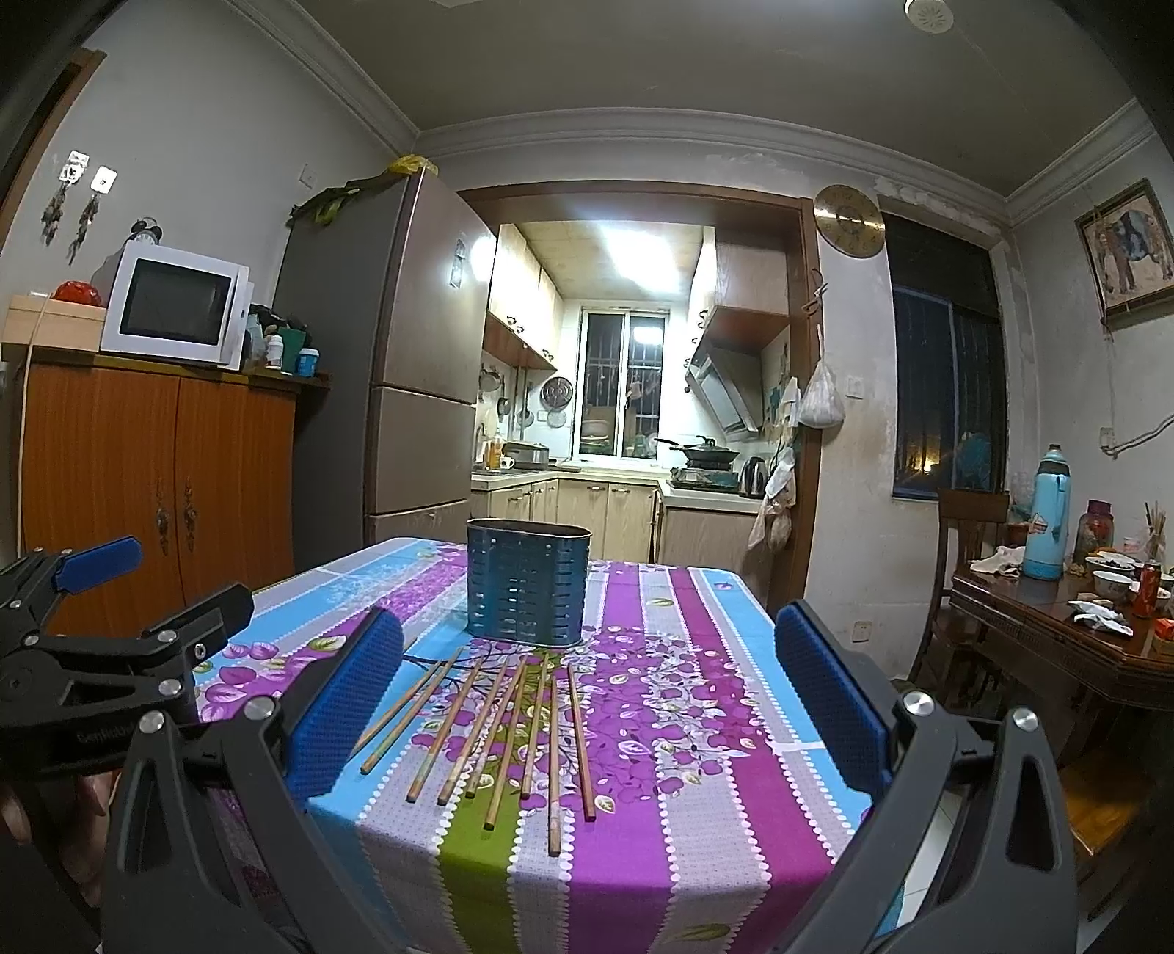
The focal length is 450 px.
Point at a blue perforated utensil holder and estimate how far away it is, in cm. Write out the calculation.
Location: (527, 571)
Edges: (467, 578), (585, 588)
Size in pixels = sqrt((585 - 467)^2 + (588 - 578)^2) = 118 px
Physical size: about 14.3 cm
Distance from the camera = focal length * physical size / size in pixels = 450 * 14.3 / 118 = 54.5 cm
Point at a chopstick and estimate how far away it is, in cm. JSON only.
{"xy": [446, 726], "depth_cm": 32.6}
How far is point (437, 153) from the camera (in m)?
1.688
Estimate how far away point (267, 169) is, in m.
0.964
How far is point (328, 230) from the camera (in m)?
1.140
